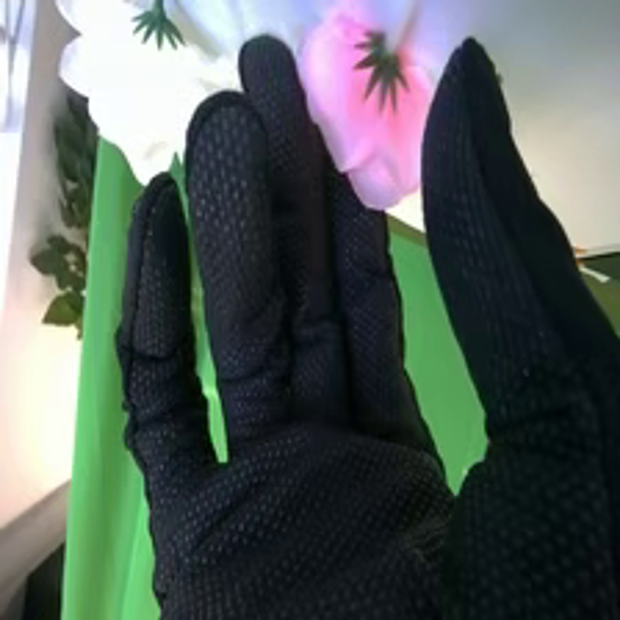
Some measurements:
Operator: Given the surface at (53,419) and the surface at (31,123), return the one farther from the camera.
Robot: surface at (53,419)
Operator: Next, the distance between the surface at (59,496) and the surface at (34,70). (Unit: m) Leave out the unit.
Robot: 1.68
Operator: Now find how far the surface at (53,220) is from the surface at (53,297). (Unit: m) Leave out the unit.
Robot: 0.29
